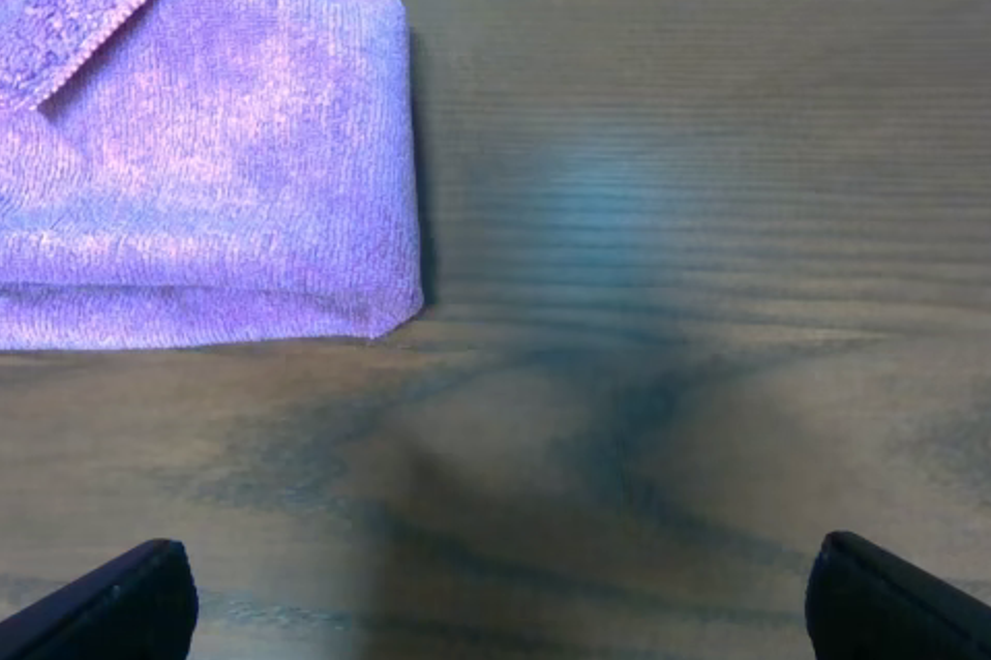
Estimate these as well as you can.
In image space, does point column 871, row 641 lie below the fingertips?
Yes.

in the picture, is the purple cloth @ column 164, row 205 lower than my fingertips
No.

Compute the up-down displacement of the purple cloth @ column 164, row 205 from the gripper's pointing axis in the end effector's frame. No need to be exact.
2 cm up.

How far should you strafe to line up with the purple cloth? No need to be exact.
10 cm left.

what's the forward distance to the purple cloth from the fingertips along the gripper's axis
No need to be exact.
Approximately 12 cm.

